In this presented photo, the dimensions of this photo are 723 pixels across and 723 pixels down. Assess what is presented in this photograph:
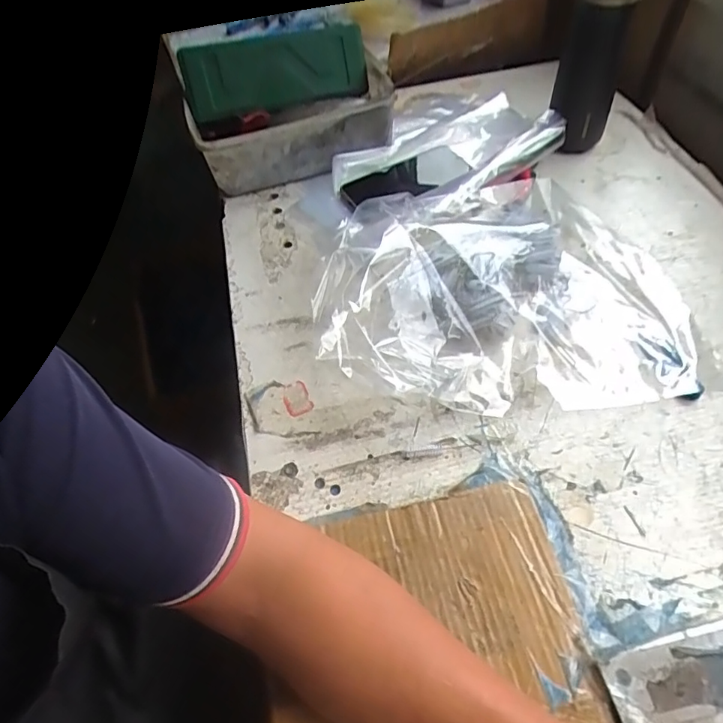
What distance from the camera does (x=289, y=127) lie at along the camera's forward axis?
2.119 feet

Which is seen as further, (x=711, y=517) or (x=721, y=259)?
(x=721, y=259)

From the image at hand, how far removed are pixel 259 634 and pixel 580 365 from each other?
1.168 feet

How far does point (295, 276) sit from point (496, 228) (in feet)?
0.741

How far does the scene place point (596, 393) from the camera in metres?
0.474

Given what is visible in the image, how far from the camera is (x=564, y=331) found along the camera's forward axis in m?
0.504

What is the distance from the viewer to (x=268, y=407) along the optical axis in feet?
1.612

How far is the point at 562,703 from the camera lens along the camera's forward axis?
0.336m

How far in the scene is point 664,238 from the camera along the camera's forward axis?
592 mm

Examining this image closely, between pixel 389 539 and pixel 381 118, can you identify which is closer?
pixel 389 539

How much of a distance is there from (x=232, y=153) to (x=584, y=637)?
615mm

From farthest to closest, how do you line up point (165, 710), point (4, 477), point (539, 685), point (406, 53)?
point (406, 53) → point (165, 710) → point (539, 685) → point (4, 477)

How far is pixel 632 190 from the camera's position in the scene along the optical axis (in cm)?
64.7

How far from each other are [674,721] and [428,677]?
0.528 ft

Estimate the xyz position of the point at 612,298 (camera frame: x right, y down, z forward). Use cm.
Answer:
(25.8, -6.5, 53.9)

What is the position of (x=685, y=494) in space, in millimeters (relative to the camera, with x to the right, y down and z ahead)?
(258, 106, 417)

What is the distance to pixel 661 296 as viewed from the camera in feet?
1.807

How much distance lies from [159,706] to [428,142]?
27.38 inches

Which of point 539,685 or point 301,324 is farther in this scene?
point 301,324

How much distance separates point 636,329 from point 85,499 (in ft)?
1.598

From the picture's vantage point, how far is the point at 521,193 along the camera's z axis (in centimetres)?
60.7

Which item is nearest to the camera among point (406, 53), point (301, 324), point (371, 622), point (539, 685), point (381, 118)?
point (371, 622)

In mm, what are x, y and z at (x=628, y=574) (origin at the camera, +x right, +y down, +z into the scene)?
(196, 156, 384)
